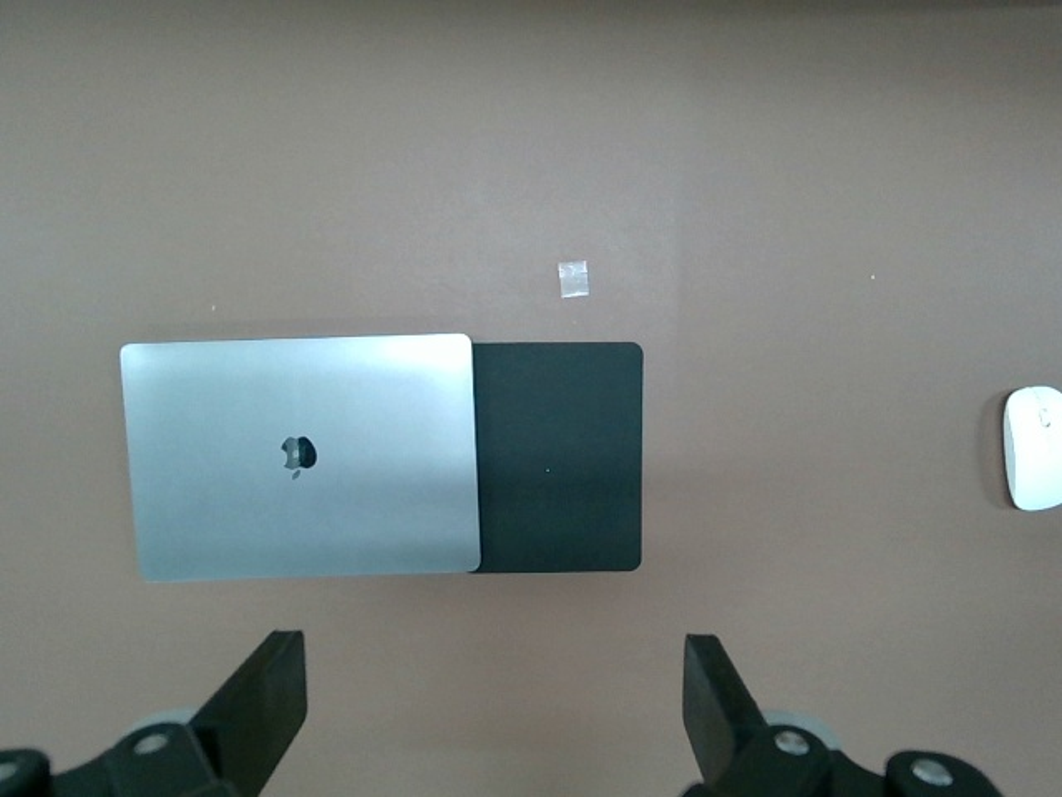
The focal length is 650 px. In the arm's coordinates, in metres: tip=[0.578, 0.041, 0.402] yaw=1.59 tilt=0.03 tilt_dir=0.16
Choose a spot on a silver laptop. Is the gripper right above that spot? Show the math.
Silver laptop: pixel (316, 455)
Where the gripper would land: (523, 423)
Offset right in the picture ~ -0.180 m
Offset up in the picture ~ -0.024 m
Picture right, in the arm's axes = (cos(yaw), sin(yaw)) = (cos(1.59), sin(1.59)) = (-0.019, 1.000)
Picture up, in the arm's axes = (-sin(yaw), cos(yaw)) = (-1.000, -0.019)
Move = offset right * picture right + offset up * picture up = -0.180 * (-0.019, 1.000) + (-0.024) * (-1.000, -0.019) = (0.027, -0.180) m
Target = tip + move = (0.578, 0.041) + (0.027, -0.180) = (0.605, -0.139) m
Distance to move = sqrt(0.027**2 + (-0.180)**2) = 0.182 m
Lined up (within 0.02 m)? 0.182 >= 0.02, so no
